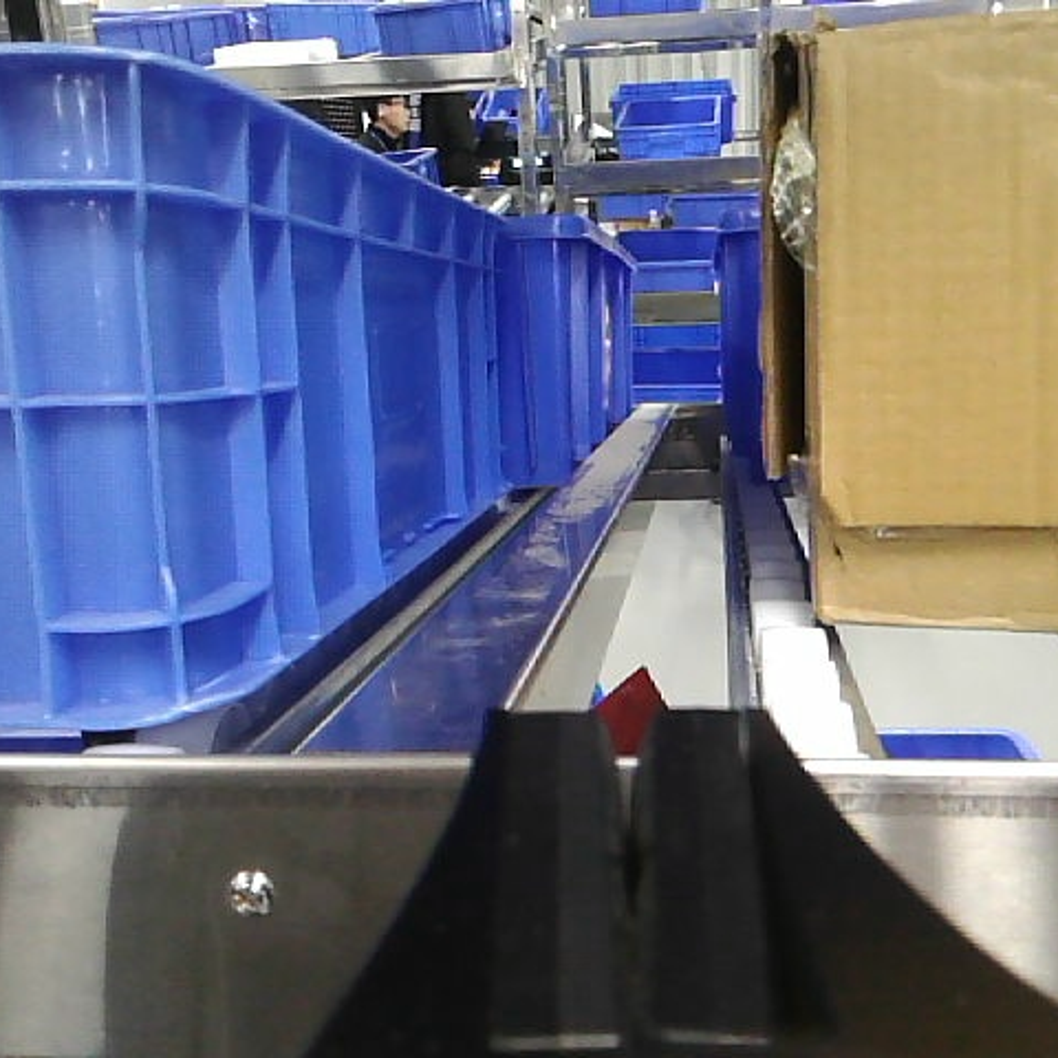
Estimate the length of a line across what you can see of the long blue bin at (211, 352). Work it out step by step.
Real size ~ 16.0 cm
Opposite edges: (211, 76), (211, 708)
Size in the image = 708 - 76 = 632 px
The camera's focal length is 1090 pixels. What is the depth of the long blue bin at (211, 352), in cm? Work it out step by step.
Depth = focal length * real size / size in the image = 1090 * 16.0 / 632 = 27.6 cm
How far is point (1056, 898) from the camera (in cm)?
17.8
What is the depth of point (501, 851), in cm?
9.0
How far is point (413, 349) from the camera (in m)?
0.472
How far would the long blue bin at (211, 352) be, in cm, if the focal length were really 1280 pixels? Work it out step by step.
Depth = focal length * real size / size in the image = 1280 * 16.0 / 632 = 32.4 cm
